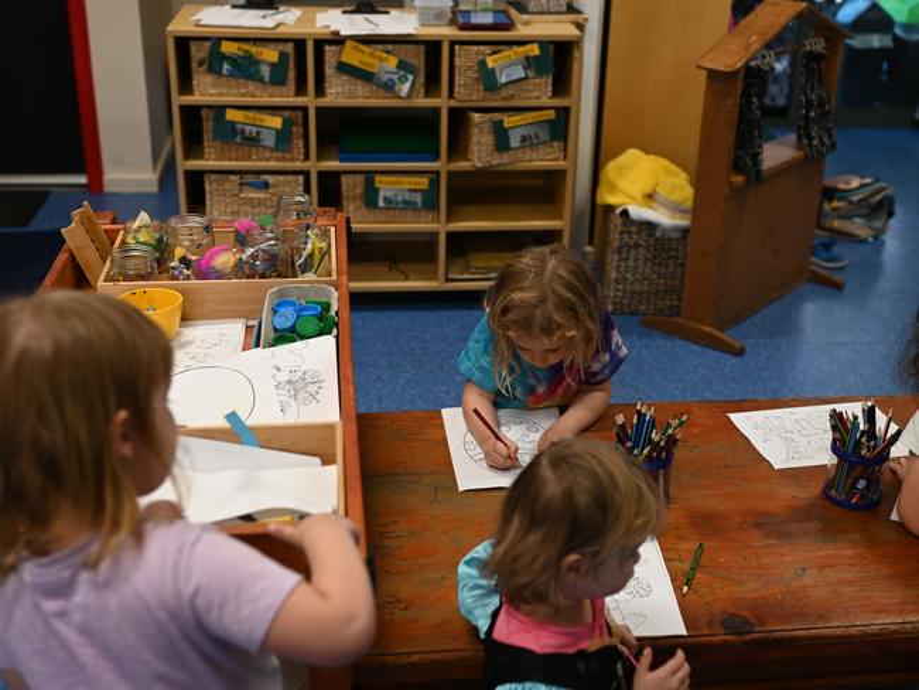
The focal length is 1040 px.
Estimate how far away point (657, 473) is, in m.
1.710
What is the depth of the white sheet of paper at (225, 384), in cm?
182.2
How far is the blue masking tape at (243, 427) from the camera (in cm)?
155.7
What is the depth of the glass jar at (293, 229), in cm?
227.0
